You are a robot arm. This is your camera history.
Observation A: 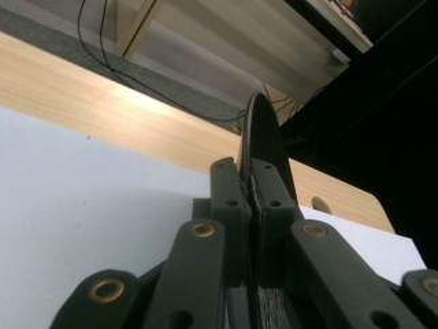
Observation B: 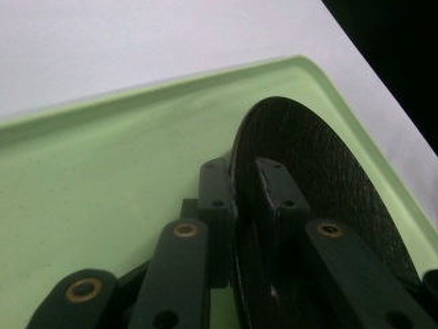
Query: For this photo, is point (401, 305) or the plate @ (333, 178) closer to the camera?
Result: Point (401, 305).
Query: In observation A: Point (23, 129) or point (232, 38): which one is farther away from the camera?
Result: Point (232, 38).
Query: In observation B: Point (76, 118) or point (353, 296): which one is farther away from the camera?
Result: Point (76, 118).
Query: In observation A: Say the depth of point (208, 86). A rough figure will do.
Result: ~1.8 m.
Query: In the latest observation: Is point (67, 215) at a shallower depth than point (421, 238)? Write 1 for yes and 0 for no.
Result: 1
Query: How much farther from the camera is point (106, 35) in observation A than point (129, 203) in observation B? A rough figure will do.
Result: 1.3 m.
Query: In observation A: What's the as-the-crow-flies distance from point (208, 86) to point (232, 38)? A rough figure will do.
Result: ~0.4 m.
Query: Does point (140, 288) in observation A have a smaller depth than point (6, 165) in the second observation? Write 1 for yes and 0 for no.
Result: 1
